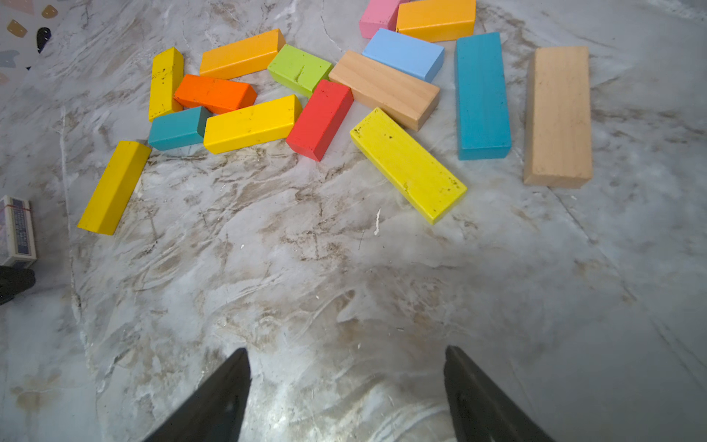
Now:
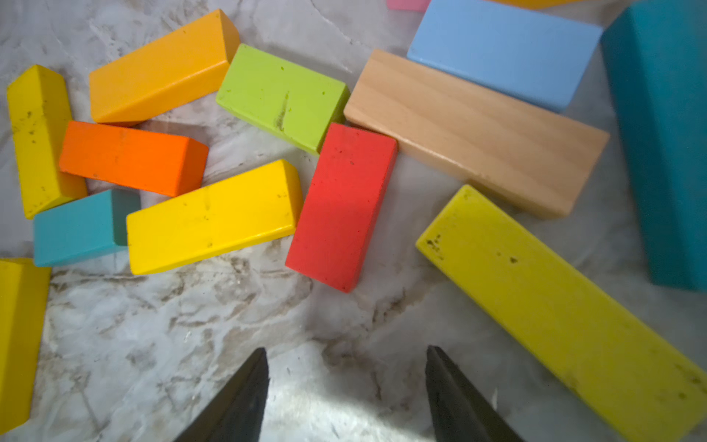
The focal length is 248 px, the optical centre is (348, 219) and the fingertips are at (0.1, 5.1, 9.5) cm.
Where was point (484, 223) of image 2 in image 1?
[381, 122]
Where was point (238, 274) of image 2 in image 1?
[259, 156]
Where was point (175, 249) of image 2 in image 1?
[230, 133]
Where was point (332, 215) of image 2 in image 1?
[313, 118]
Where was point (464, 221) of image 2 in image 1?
[372, 121]
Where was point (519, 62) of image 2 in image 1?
[408, 58]
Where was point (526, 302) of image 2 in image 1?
[392, 155]
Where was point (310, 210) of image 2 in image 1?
[302, 116]
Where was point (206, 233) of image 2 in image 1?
[248, 126]
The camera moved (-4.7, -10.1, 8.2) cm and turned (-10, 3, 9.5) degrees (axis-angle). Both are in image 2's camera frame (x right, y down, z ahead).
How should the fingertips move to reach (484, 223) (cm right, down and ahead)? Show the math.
In image 1: (381, 122)
Lens distortion: small, but non-square pixels can throw off triangulation
Depth by eye ≈ 8.8 cm
Right of the camera = (x - centre x) × depth / focal length = (484 - 348) × 8.8 / 248 = 4.8 cm
Down from the camera = (y - centre y) × depth / focal length = (223 - 219) × 8.8 / 248 = 0.1 cm
Offset = (right, down, depth) - fingertips = (4.8, 0.1, 8.8) - (0.1, 5.1, 9.5) = (4.7, -5.0, -0.7) cm
Between the fingers? no
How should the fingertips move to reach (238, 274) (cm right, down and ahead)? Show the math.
In image 1: (259, 156)
Lens distortion: small, but non-square pixels can throw off triangulation
Depth by eye ≈ 12.5 cm
Right of the camera ≈ -5.5 cm
Down from the camera ≈ 2.6 cm
Offset = (right, down, depth) - fingertips = (-5.5, 2.6, 12.5) - (0.1, 5.1, 9.5) = (-5.6, -2.5, 3.0) cm
Between the fingers? no
